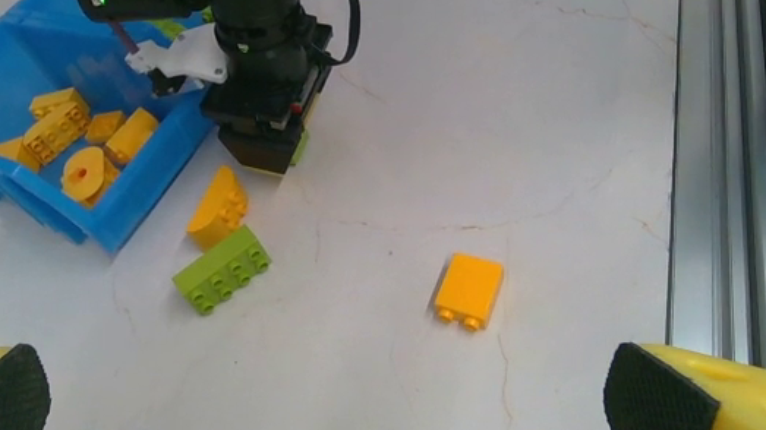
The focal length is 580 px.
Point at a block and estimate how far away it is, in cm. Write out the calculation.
Pixel: (223, 206)
Opposite edges: (201, 247), (238, 181)
Size in pixels = √((238 - 201)² + (247 - 181)²) = 76 px
Actual size ≈ 5.8 cm
Distance from the camera = focal length · actual size / size in pixels = 580 · 5.8 / 76 = 44.3 cm
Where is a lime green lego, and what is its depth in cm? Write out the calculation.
Pixel: (236, 258)
Opposite edges: (188, 297), (259, 243)
Size in pixels = √((259 - 188)² + (297 - 243)²) = 89 px
Actual size ≈ 6.0 cm
Distance from the camera = focal length · actual size / size in pixels = 580 · 6.0 / 89 = 39.1 cm
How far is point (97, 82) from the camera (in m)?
0.557
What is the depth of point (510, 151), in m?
0.423
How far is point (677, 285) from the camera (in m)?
0.332
